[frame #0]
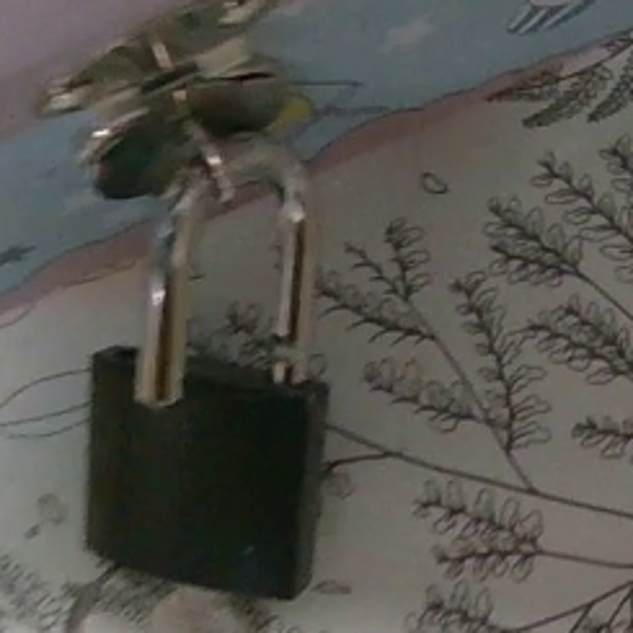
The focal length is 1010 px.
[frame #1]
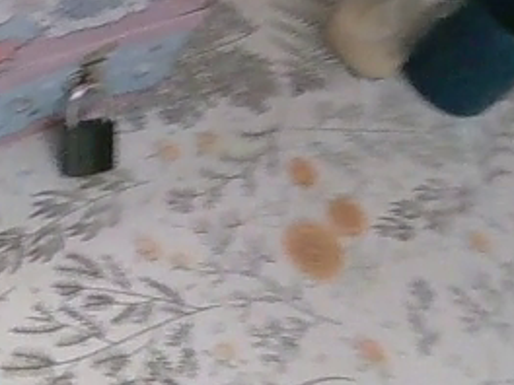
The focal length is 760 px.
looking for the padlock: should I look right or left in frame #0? Left
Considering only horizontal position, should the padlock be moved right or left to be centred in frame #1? Right
